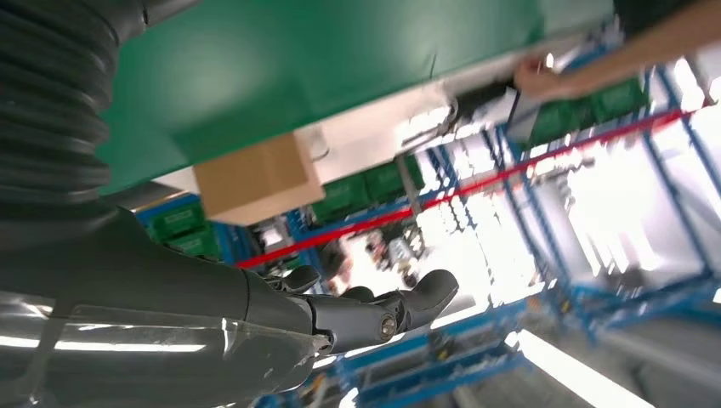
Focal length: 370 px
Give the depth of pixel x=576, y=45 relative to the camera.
Pixel x=576, y=45 sits about 75.1 centimetres away.
